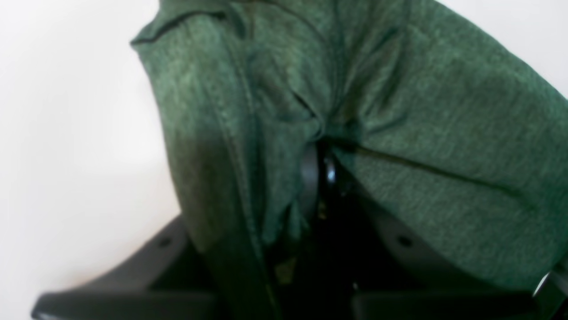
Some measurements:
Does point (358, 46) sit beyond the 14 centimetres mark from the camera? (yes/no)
No
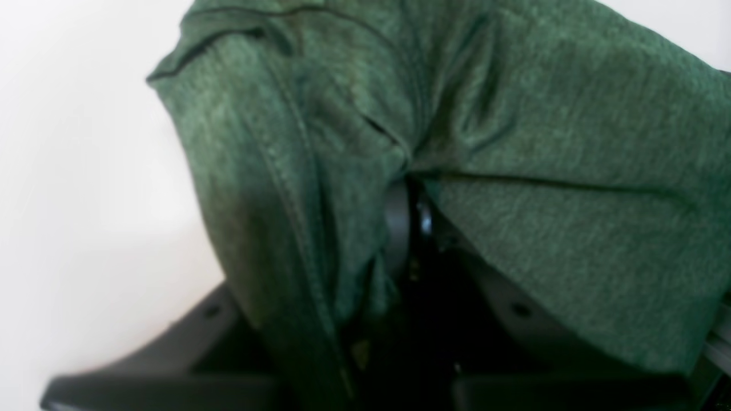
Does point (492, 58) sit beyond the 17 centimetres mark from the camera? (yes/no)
No
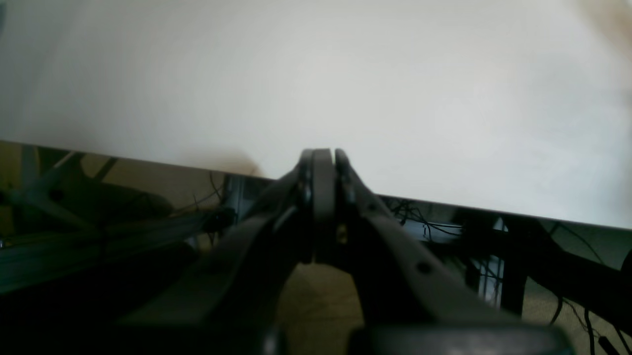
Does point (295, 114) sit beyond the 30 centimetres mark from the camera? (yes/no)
No
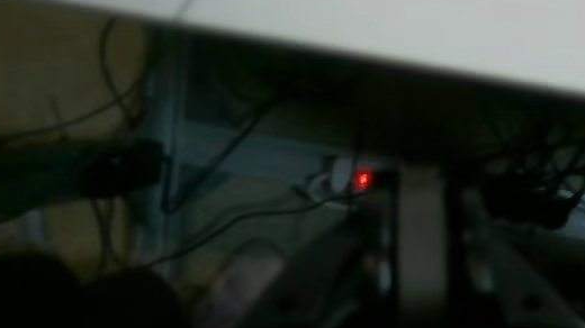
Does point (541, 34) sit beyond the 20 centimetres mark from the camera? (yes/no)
No
